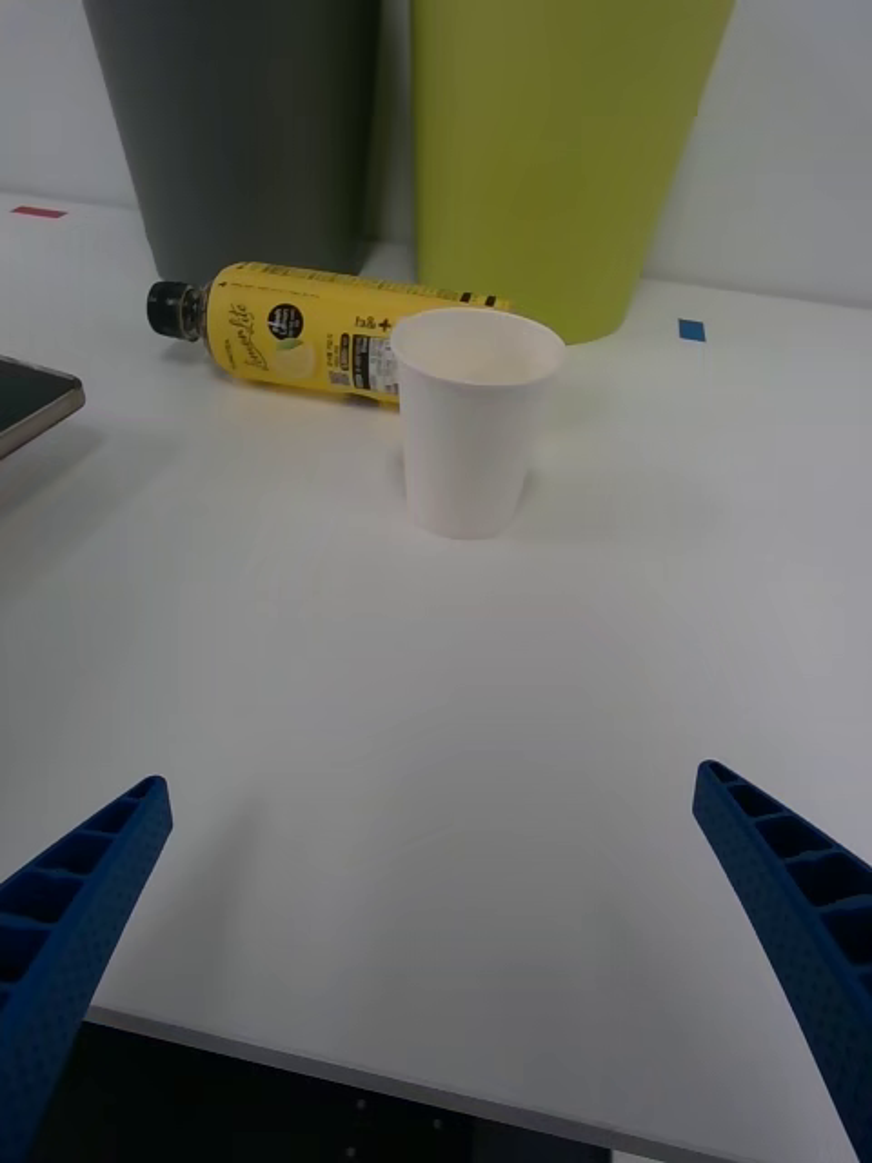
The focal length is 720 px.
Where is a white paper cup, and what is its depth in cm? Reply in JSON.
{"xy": [473, 420], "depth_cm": 27.6}
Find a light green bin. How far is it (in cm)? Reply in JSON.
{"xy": [556, 146], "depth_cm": 39.9}
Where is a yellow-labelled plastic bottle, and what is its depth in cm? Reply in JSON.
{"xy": [311, 333], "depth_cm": 37.4}
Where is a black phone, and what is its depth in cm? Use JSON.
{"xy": [28, 402], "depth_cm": 31.1}
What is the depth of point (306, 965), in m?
0.187
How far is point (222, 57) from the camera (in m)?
0.391
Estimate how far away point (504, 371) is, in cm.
32.0
